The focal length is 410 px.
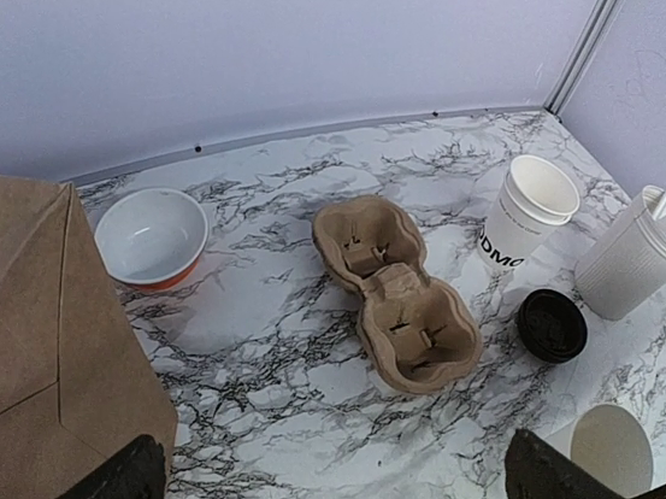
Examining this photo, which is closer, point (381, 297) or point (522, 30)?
point (381, 297)

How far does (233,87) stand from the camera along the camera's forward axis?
0.503m

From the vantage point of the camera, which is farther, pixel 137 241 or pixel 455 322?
pixel 137 241

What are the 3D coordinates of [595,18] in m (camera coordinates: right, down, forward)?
(0.535, -0.468, 0.617)

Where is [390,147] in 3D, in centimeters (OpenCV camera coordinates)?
(8.6, -15.0, 58.6)

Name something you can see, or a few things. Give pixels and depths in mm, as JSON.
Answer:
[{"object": "two-slot cardboard cup carrier", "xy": [401, 295], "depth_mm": 371}, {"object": "brown paper bag", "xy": [22, 338], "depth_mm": 114}, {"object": "round black lid", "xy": [552, 327], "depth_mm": 420}, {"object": "orange-sided bowl", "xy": [152, 235], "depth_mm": 405}]

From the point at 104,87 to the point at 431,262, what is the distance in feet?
1.484

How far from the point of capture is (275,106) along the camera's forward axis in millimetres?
557

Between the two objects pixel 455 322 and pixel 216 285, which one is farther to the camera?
pixel 216 285

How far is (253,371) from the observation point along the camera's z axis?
0.362 m

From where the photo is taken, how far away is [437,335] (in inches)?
15.11

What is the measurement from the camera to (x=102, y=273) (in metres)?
0.171

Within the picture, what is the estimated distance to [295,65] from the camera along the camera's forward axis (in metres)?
0.516

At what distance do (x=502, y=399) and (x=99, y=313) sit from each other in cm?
37.2

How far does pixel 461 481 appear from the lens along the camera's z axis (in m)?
0.322

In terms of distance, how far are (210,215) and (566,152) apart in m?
0.644

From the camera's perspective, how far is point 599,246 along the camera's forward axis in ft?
1.465

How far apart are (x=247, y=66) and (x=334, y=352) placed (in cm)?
37.0
